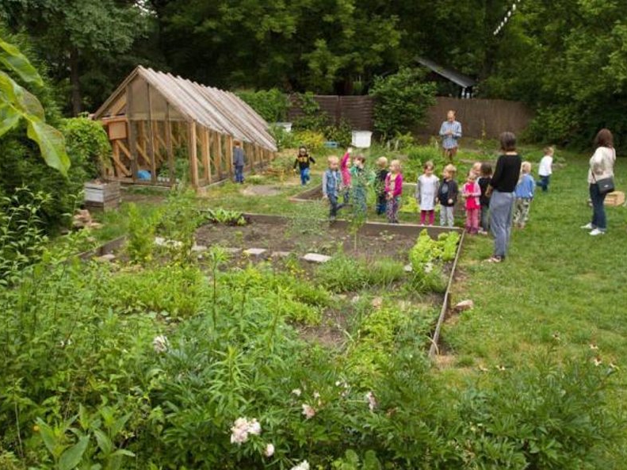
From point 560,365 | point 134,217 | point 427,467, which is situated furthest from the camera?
point 134,217

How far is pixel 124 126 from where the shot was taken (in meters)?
13.8

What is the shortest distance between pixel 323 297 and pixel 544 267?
3364mm

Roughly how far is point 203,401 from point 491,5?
1135 inches

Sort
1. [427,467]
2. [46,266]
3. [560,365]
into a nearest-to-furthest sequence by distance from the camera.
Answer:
[427,467], [46,266], [560,365]

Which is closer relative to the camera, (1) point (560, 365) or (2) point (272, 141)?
(1) point (560, 365)

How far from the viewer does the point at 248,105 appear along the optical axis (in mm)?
21102

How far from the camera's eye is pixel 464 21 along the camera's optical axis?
2787 centimetres

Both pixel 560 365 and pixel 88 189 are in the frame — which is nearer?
pixel 560 365

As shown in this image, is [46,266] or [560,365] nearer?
[46,266]

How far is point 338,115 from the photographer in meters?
23.9

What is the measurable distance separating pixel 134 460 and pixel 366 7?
26690mm

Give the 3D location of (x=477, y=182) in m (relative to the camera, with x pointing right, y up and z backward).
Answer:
(2.60, 0.83, -9.47)

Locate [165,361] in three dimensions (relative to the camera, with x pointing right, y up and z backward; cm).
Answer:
(-76, -65, -310)

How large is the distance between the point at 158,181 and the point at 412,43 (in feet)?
59.3

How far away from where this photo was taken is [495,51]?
28613 millimetres

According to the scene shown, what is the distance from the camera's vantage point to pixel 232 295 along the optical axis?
14.5ft

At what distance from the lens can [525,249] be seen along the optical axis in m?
8.68

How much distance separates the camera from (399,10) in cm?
2801

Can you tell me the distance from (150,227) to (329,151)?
12.9 metres

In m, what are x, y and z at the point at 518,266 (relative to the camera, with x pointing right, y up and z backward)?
(2.70, -0.42, -7.86)

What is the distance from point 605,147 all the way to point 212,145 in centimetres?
831

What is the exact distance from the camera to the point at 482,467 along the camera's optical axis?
8.58 ft
